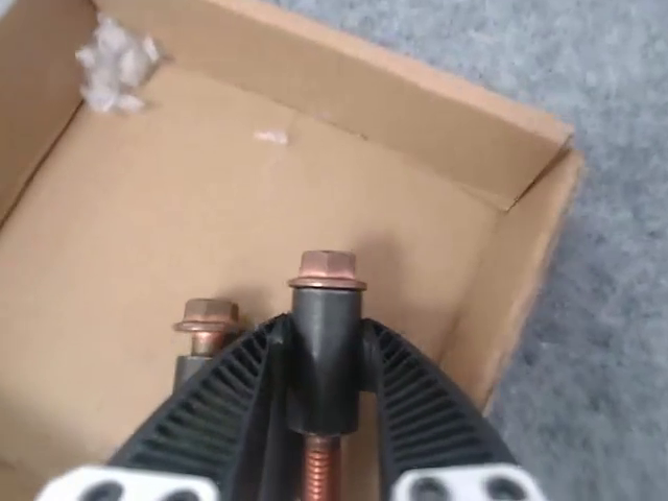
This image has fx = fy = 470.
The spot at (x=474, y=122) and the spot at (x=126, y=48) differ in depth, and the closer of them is the spot at (x=474, y=122).
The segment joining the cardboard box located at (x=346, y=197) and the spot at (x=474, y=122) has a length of 1.8 inches.
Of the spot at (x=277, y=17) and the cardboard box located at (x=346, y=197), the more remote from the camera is the cardboard box located at (x=346, y=197).
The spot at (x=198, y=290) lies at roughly 5.8 inches from the camera.
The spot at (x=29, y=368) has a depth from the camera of 5.7 inches.
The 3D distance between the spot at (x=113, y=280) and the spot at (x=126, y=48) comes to 3.2 inches.
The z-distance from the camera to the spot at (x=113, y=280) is 6.0 inches.
